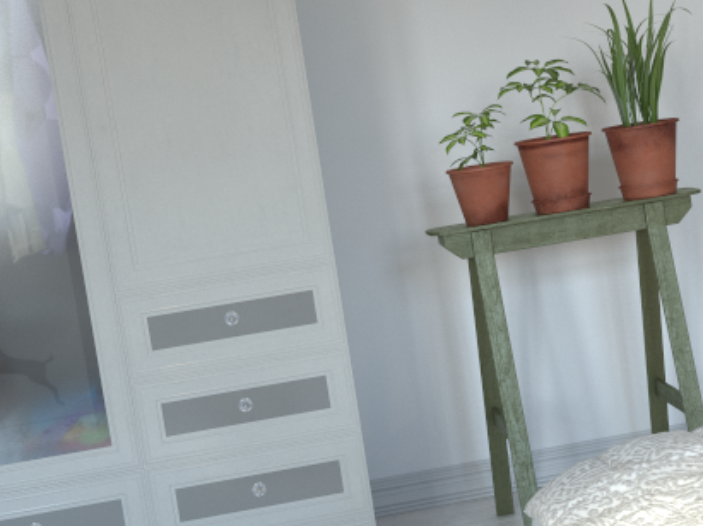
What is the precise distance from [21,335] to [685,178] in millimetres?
2725

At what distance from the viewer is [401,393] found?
411cm

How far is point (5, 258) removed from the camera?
5632mm

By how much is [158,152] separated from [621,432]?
164 cm

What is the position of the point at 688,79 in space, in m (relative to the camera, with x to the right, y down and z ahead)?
(0.92, -0.50, 4.10)

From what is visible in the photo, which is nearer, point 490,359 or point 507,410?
point 507,410

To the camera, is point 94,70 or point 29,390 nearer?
point 94,70

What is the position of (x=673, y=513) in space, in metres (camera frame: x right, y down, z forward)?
(0.37, 0.29, 1.77)

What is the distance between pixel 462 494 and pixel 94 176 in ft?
4.77

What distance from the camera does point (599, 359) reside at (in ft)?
13.6

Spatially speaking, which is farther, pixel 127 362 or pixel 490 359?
pixel 490 359

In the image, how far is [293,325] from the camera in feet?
10.9

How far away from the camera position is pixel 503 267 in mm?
4104

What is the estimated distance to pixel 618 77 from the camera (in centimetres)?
357

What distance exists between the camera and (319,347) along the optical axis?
333 centimetres

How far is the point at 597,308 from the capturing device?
4.14m

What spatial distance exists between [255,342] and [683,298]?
1.41 meters

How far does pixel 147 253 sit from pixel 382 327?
983 mm

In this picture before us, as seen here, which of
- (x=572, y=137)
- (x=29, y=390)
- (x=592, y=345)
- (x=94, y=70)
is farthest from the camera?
(x=29, y=390)

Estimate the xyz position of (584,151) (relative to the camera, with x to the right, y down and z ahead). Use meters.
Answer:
(0.55, -0.27, 3.57)

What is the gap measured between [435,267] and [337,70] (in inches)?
23.2

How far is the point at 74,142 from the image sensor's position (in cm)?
324

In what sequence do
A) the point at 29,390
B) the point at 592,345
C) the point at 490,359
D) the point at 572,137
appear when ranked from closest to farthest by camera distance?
the point at 572,137, the point at 490,359, the point at 592,345, the point at 29,390
